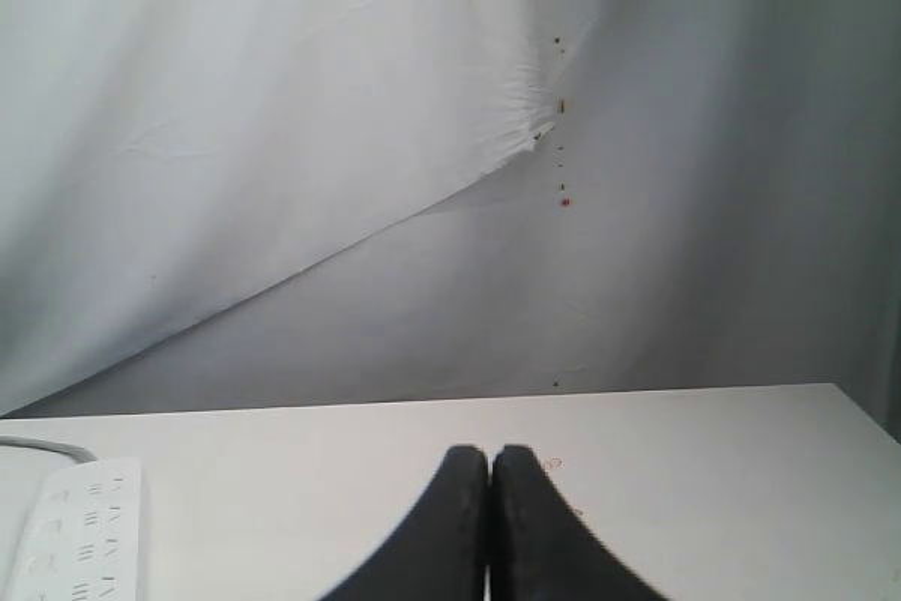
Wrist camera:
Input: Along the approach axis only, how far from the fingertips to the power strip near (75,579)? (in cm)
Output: About 26.8 cm.
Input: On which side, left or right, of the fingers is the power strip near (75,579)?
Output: For the power strip near (75,579), it's left.
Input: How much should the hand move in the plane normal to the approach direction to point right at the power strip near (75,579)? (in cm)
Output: Move 24.0 cm left and 22.2 cm down.
